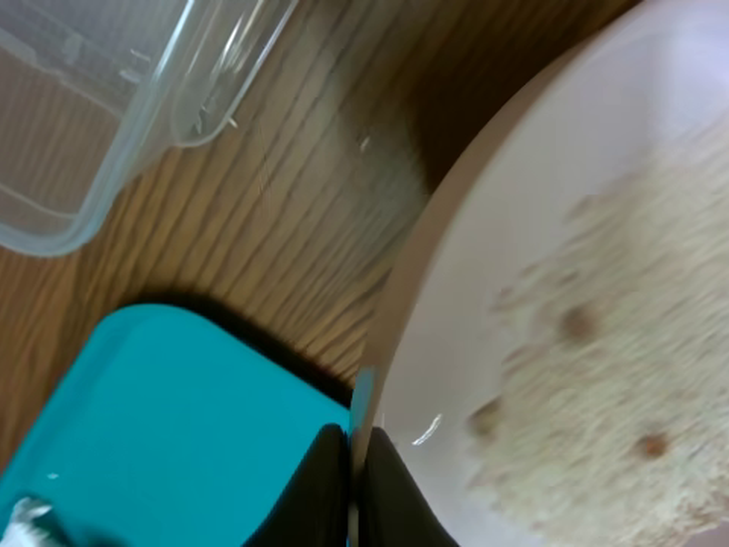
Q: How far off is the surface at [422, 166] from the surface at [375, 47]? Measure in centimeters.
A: 5.3 centimeters.
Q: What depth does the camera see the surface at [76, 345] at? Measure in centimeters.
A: 28.5 centimeters.
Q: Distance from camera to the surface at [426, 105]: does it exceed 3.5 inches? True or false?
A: True.
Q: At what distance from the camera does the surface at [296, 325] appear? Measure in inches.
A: 10.5 inches.
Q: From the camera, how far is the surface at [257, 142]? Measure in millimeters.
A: 221 millimeters.
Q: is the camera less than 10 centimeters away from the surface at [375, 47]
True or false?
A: False.
